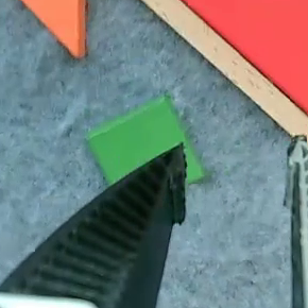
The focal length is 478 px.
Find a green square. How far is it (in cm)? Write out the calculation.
Location: (142, 141)
Edge pixels: (103, 174), (187, 135)
Size in the image = √((187 - 103)² + (174 - 135)²) = 93 px
Actual size ≈ 3.7 cm
Depth = focal length × actual size / size in the image = 478 × 3.7 / 93 = 19.0 cm
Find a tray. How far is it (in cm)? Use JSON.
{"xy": [205, 30], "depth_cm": 18.0}
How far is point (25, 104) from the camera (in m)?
0.196
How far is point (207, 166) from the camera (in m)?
0.194
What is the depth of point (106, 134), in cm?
18.8
